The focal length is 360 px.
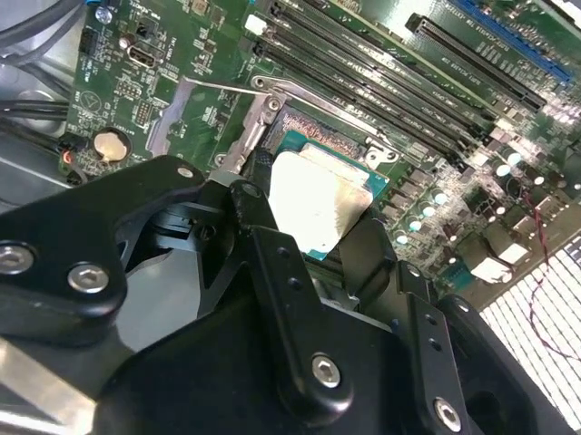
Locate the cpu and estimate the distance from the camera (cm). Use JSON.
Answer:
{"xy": [318, 204], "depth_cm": 14.5}

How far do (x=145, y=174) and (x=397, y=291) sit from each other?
7.8 cm

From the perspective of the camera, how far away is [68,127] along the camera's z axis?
22.5 centimetres

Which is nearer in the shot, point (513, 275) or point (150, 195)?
point (150, 195)

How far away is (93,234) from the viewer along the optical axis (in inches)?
2.69

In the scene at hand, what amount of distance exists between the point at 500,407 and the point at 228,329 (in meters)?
0.072

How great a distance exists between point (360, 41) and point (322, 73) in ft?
0.085

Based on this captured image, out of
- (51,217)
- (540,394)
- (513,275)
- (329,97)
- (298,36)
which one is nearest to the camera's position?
(51,217)

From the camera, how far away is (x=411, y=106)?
20.9 centimetres

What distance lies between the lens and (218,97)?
212mm

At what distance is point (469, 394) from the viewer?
96 mm

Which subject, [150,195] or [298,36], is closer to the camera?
[150,195]

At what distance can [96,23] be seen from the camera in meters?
0.190

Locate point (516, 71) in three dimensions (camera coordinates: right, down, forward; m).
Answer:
(0.128, -0.081, 0.199)

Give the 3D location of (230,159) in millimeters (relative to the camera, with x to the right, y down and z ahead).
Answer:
(-38, -36, 232)

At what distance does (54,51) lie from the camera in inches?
8.34

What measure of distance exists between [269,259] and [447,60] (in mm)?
174

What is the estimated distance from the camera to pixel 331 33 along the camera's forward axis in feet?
0.618
